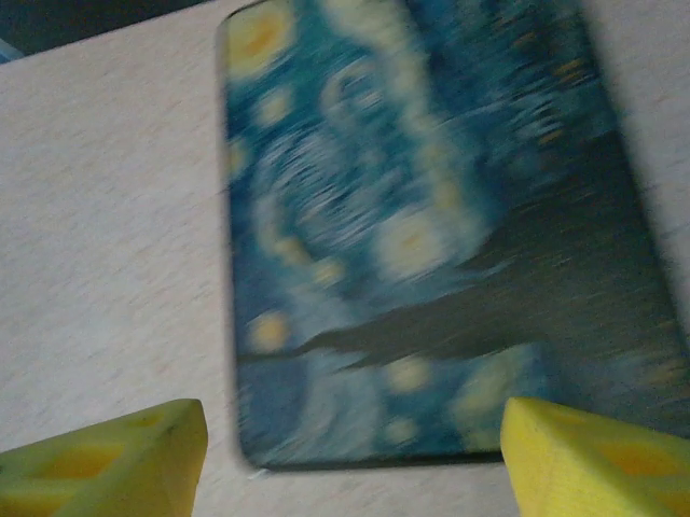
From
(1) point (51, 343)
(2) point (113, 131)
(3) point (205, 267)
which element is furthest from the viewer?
(2) point (113, 131)

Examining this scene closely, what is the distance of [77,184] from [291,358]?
30.8 cm

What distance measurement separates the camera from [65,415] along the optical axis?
320 mm

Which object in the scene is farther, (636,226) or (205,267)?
(205,267)

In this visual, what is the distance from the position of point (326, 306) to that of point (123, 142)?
289mm

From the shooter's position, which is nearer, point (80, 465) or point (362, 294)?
point (80, 465)

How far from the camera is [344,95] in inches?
7.75

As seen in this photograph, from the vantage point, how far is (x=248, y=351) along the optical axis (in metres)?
0.186

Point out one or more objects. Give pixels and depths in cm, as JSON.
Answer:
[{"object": "blue-yellow swirling painting", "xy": [431, 238], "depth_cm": 17.0}]

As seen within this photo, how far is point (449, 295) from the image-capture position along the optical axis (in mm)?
164

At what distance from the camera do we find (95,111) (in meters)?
0.384

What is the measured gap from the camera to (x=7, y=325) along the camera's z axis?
0.360 meters

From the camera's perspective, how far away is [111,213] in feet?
1.147

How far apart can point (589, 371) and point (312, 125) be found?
15.3 cm

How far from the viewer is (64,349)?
33.4cm

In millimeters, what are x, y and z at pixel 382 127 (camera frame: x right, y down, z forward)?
(16, -60, 187)

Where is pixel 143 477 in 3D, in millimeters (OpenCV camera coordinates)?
(-33, 35, 69)

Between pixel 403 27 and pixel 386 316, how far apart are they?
13.3cm
